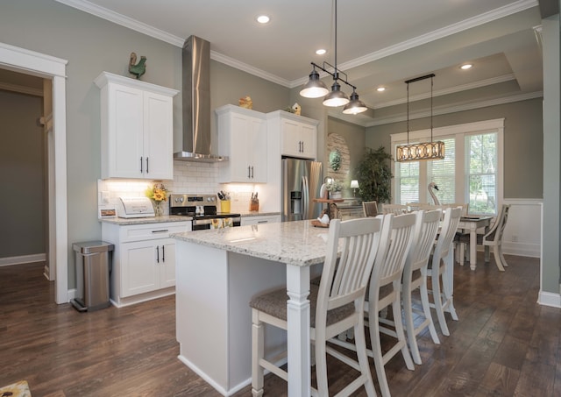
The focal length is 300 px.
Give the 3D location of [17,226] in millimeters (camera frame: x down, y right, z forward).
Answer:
(468, -4382, 5066)

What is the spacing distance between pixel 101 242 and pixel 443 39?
4.75 meters

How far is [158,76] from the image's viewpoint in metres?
3.98

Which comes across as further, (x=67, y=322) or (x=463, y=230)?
(x=463, y=230)

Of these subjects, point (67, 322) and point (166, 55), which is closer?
point (67, 322)

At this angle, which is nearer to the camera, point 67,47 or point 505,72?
point 67,47

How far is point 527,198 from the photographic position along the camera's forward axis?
559 cm

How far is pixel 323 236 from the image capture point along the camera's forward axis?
2.01 metres

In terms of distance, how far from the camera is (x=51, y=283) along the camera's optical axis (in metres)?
3.89

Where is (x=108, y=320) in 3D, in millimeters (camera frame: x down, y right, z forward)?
(1110, -1569, 2766)

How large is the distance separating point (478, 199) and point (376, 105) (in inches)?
121

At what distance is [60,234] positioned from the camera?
10.5ft

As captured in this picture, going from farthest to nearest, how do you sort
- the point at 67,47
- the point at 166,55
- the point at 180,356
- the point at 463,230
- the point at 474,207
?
the point at 474,207 → the point at 463,230 → the point at 166,55 → the point at 67,47 → the point at 180,356

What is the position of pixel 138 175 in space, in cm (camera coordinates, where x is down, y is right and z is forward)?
(-26, -162, 347)

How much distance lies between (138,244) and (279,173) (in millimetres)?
2332

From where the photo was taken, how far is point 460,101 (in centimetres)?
618

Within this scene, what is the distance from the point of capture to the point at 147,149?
11.6 feet

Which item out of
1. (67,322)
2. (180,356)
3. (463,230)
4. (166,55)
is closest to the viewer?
(180,356)

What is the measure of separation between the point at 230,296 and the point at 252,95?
411cm

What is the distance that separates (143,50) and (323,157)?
3.16 meters

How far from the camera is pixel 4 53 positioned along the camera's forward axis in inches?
114

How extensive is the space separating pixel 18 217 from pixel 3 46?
11.0 ft

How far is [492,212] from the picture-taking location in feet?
19.6
